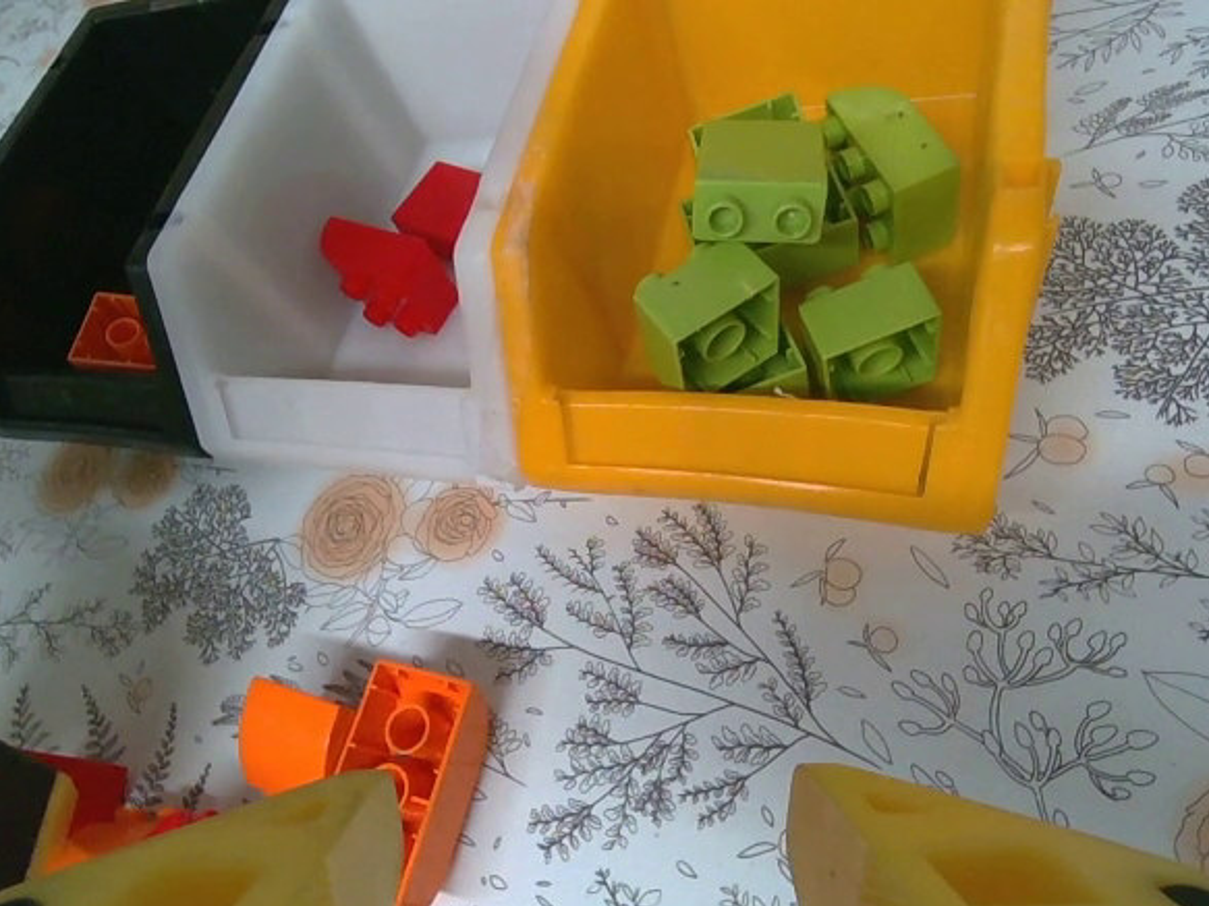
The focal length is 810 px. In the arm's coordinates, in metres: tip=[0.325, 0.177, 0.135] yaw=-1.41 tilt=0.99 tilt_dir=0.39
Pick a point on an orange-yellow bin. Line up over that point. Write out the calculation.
Orange-yellow bin: pixel (745, 446)
Where the gripper would land: (756, 875)
Gap right in the picture ≈ 0.015 m
Gap up in the picture ≈ 0.092 m
Picture right, in the arm's axes = (cos(yaw), sin(yaw)) = (cos(-1.41), sin(-1.41)) = (0.160, -0.987)
Picture up, in the arm's axes = (-sin(yaw), cos(yaw)) = (0.987, 0.160)
Move = gap right × picture right + gap up × picture up = 0.015 × (0.160, -0.987) + 0.092 × (0.987, 0.160) = (0.093, 0.000) m
New position = tip + move = (0.325, 0.177) + (0.093, 0.000) = (0.418, 0.177) m
Length of the move = √(0.093² + 0.000²) = 0.093 m
Lined up to begin with (within 0.02 m)? 0.093 ≥ 0.02, so no
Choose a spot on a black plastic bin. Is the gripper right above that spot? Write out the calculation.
Black plastic bin: pixel (40, 208)
Where the gripper would land: (756, 875)
Gap right in the picture ≈ -0.245 m
Gap up in the picture ≈ 0.246 m
Picture right, in the arm's axes = (cos(yaw), sin(yaw)) = (cos(-1.41), sin(-1.41)) = (0.160, -0.987)
Picture up, in the arm's axes = (-sin(yaw), cos(yaw)) = (0.987, 0.160)
Move = gap right × picture right + gap up × picture up = -0.245 × (0.160, -0.987) + 0.246 × (0.987, 0.160) = (0.204, 0.281) m
New position = tip + move = (0.325, 0.177) + (0.204, 0.281) = (0.529, 0.458) m
Length of the move = √(0.204² + 0.281²) = 0.347 m
Lined up (within 0.02 m)? 0.347 ≥ 0.02, so no
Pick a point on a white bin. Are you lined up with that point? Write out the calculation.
White bin: pixel (310, 405)
Where the gripper would land: (756, 875)
Gap right in the picture ≈ -0.114 m
Gap up in the picture ≈ 0.133 m
Picture right, in the arm's axes = (cos(yaw), sin(yaw)) = (cos(-1.41), sin(-1.41)) = (0.160, -0.987)
Picture up, in the arm's axes = (-sin(yaw), cos(yaw)) = (0.987, 0.160)
Move = gap right × picture right + gap up × picture up = -0.114 × (0.160, -0.987) + 0.133 × (0.987, 0.160) = (0.113, 0.134) m
New position = tip + move = (0.325, 0.177) + (0.113, 0.134) = (0.438, 0.311) m
Length of the move = √(0.113² + 0.134²) = 0.175 m
Lined up (within 0.02 m)? 0.175 ≥ 0.02, so no
